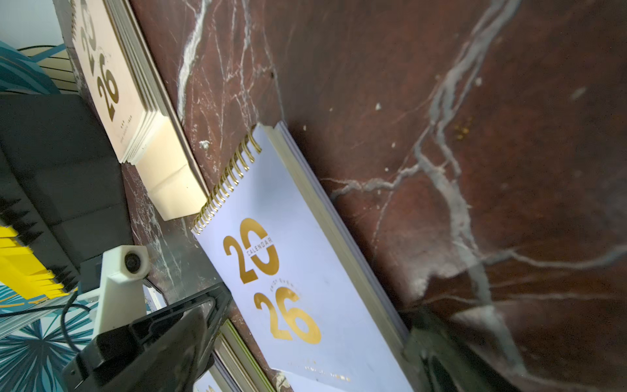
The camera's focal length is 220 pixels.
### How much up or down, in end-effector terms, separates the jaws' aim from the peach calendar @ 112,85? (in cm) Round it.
Up 8 cm

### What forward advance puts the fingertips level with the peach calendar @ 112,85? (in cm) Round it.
15 cm

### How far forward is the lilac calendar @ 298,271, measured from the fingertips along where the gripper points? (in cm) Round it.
2 cm

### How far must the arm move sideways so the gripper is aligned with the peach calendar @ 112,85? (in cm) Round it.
Left 18 cm

